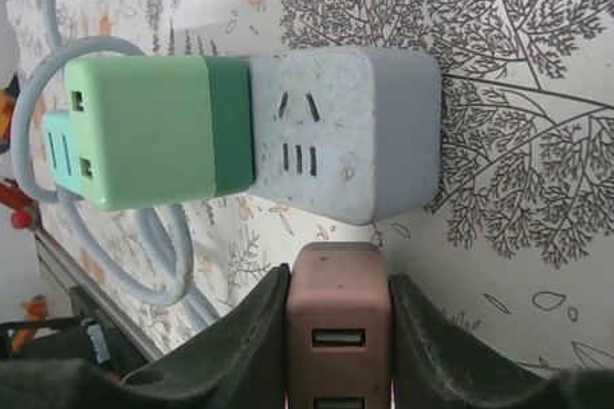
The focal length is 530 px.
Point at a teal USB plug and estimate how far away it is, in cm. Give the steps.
Pixel: (160, 121)
Edge pixels: (74, 135), (250, 124)
Apparent span = √((250 - 74)² + (135 - 124)²) = 176 px
Actual span ≈ 4.7 cm
Distance = focal length × actual span / apparent span = 530 × 4.7 / 176 = 14.2 cm
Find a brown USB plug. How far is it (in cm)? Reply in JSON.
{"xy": [338, 302], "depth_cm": 12.0}
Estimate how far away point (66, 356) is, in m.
0.432
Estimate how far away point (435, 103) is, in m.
0.134
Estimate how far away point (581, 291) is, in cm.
11.9
